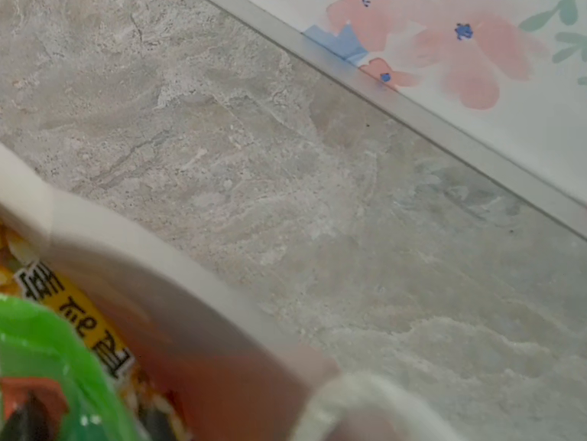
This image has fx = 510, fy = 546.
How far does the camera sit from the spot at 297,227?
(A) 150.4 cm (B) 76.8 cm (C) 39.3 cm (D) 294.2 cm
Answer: (C) 39.3 cm
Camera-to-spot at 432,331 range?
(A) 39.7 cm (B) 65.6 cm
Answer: (A) 39.7 cm
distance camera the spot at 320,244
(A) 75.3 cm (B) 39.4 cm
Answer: (B) 39.4 cm
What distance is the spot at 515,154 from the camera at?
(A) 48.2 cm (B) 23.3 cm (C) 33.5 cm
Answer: (A) 48.2 cm
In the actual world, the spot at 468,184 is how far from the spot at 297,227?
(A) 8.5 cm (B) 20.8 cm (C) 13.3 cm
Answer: (C) 13.3 cm
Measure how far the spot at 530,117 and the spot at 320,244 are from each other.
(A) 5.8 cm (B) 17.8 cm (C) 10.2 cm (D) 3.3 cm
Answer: (B) 17.8 cm
